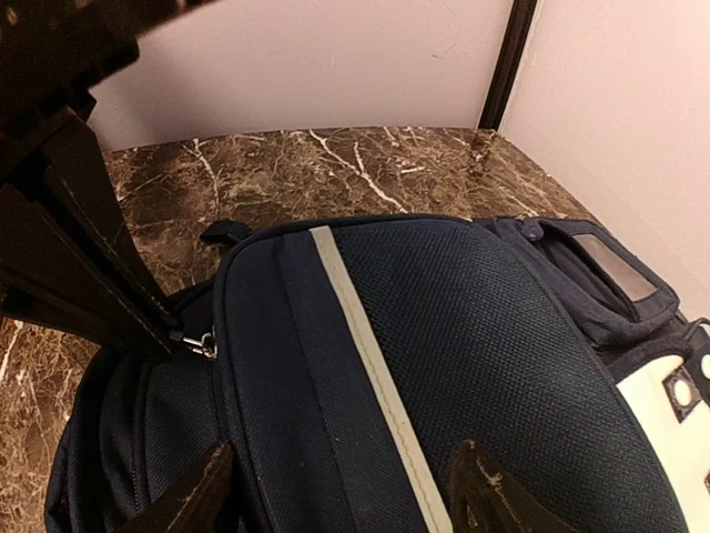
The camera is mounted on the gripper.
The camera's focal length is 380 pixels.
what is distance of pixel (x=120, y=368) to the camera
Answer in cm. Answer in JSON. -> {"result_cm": 13.1}
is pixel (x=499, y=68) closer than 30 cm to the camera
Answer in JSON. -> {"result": false}
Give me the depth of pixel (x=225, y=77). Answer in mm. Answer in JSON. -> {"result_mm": 468}
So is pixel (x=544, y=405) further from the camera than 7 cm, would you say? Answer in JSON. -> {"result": true}
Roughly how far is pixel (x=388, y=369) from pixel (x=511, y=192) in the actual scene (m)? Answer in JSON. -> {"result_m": 0.424}
